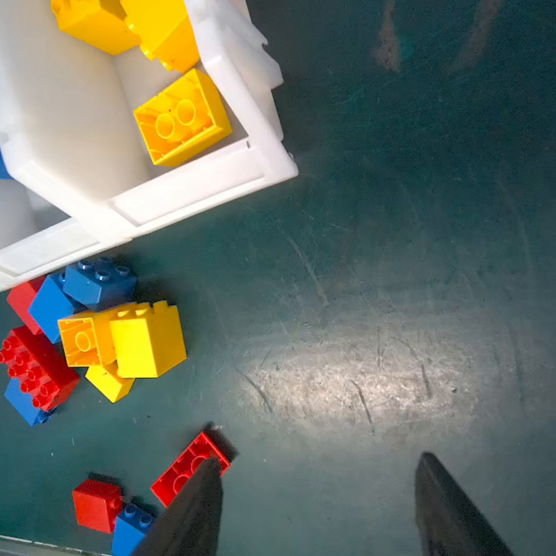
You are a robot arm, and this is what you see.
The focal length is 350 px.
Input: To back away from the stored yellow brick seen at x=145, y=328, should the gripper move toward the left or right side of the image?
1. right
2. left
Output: 1
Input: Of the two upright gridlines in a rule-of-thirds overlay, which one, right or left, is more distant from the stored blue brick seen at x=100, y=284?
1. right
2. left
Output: 1
